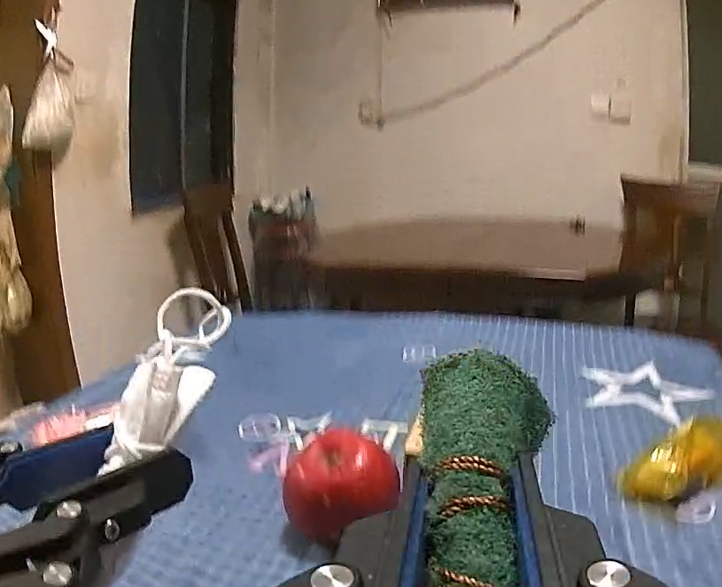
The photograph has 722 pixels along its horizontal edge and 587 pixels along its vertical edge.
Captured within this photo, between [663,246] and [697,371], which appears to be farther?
[663,246]

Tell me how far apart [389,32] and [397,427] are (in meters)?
2.178

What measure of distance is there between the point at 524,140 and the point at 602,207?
0.432 metres

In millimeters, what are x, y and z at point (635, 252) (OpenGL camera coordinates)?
(751, 125, -1368)

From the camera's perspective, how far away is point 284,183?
2.597 meters

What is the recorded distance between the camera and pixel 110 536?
4.81 inches

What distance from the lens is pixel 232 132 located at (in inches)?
98.23

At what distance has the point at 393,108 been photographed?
2.314m

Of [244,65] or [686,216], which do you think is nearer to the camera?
[686,216]

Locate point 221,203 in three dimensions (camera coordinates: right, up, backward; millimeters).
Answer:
(-555, 356, -2082)

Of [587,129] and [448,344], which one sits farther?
[587,129]

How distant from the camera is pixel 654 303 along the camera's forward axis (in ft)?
6.460

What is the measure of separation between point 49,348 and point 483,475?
167.6cm

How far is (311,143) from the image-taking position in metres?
2.500

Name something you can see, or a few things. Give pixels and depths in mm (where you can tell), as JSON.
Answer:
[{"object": "dark wooden table", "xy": [468, 255]}, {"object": "blue checked tablecloth", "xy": [645, 467], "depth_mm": 331}, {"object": "red apple", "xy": [339, 481], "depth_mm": 321}]

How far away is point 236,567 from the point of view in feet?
1.039

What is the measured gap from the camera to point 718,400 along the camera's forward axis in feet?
1.547

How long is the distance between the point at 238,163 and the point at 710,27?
2224 mm
